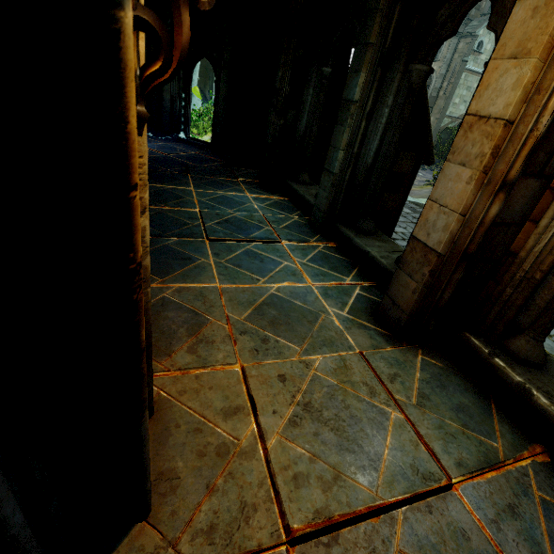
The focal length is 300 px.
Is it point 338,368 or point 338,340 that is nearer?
point 338,368

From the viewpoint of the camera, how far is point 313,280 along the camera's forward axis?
144 inches

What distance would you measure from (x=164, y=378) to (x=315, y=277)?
2188mm

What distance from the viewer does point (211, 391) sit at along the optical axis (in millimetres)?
2086

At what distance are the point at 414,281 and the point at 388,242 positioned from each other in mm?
1822

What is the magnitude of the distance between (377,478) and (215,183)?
5957 mm

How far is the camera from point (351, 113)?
4093 millimetres

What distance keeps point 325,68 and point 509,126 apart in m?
4.51

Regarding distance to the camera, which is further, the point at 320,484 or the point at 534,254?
the point at 534,254

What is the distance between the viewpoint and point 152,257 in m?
3.40

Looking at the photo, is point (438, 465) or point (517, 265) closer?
point (438, 465)

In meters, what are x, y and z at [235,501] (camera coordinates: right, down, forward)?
(-0.21, 1.16, 1.56)

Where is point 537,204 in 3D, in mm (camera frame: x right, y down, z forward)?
(2039, -567, 2341)

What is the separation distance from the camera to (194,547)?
138 cm

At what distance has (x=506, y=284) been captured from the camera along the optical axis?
8.19ft

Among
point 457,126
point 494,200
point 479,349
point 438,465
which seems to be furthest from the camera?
point 457,126

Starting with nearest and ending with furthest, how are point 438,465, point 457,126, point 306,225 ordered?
point 438,465
point 306,225
point 457,126

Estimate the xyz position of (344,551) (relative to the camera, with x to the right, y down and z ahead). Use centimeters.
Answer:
(33, 134, 148)

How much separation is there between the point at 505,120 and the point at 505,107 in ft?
0.29

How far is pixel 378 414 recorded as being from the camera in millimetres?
2166

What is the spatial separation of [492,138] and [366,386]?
2.01 m

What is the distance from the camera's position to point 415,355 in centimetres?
280

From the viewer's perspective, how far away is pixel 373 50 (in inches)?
146
